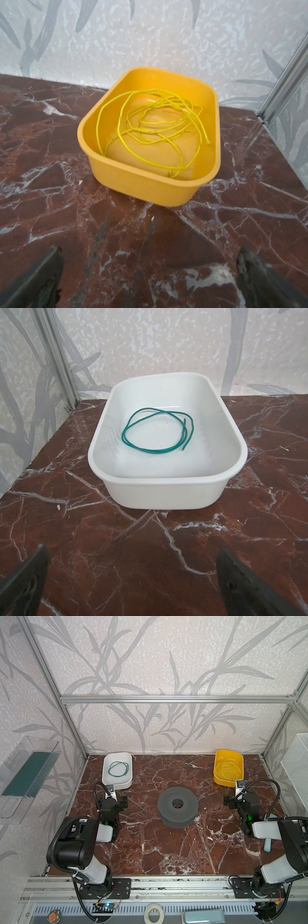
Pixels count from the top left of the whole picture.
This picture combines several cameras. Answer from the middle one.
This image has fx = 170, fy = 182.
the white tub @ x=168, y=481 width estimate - 16.3 centimeters
